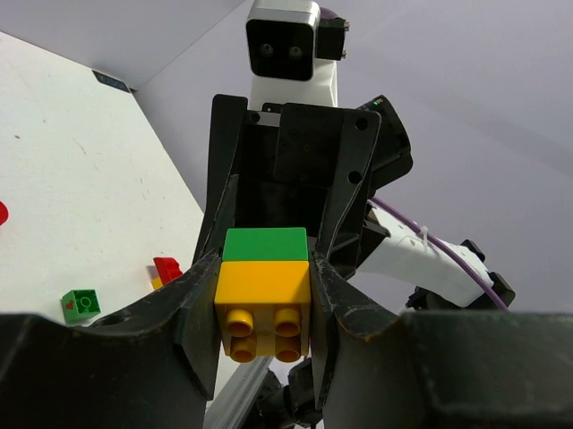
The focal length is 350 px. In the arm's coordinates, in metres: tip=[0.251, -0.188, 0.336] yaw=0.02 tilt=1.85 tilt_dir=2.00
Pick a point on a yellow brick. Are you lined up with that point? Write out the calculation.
Yellow brick: at (264, 305)
Spot straight below the gripper: left of the picture
Offset right in the picture ≈ -0.001 m
Offset up in the picture ≈ -0.036 m
Picture right, in the arm's axes = (cos(yaw), sin(yaw)) = (cos(0.02), sin(0.02)) = (1.000, 0.020)
Picture up, in the arm's axes = (-sin(yaw), cos(yaw)) = (-0.020, 1.000)
Move = offset right × picture right + offset up × picture up = -0.001 × (1.000, 0.020) + (-0.036) × (-0.020, 1.000) = (0.000, -0.036) m
Goal = tip + move = (0.251, -0.188) + (0.000, -0.036) = (0.251, -0.224) m
Distance to move = √(0.000² + (-0.036)²) = 0.036 m
Lined up (within 0.02 m)? 0.036 ≥ 0.02, so no
